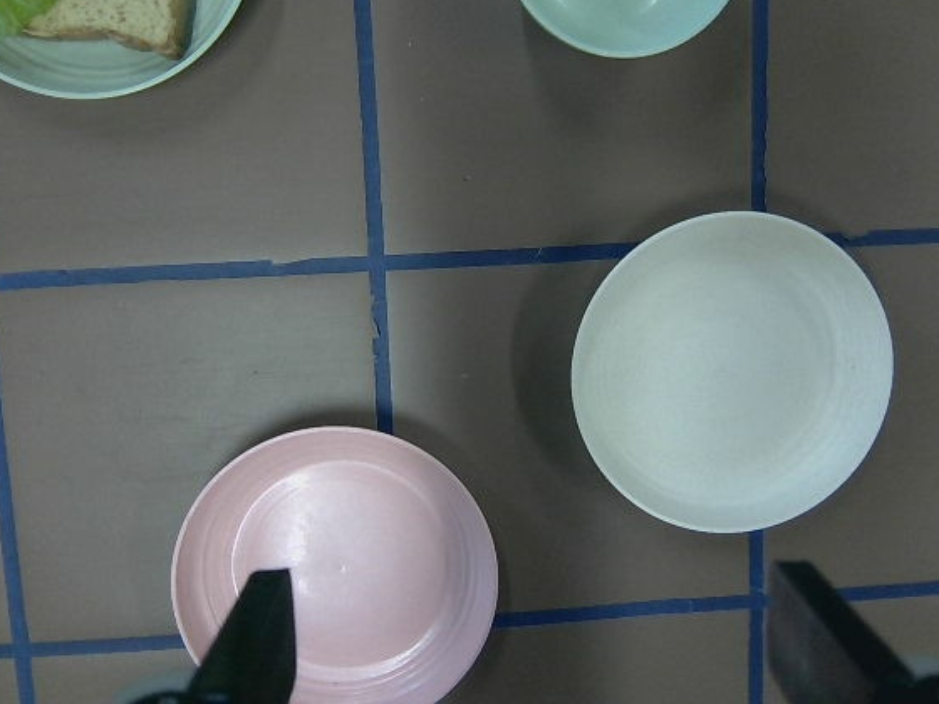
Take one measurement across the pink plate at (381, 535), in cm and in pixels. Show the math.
Physical size ≈ 20.6 cm
Edges: (173, 565), (495, 565)
Apparent size = 495 − 173 = 322 px
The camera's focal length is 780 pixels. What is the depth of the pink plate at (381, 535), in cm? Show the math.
Depth = focal length × physical size ÷ apparent size = 780 × 20.6 ÷ 322 = 49.9 cm
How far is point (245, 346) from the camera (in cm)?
49.3
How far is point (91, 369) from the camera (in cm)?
48.9
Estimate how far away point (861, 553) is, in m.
0.529
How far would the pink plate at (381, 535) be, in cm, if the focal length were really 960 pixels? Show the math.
Depth = focal length × physical size ÷ apparent size = 960 × 20.6 ÷ 322 = 61.4 cm
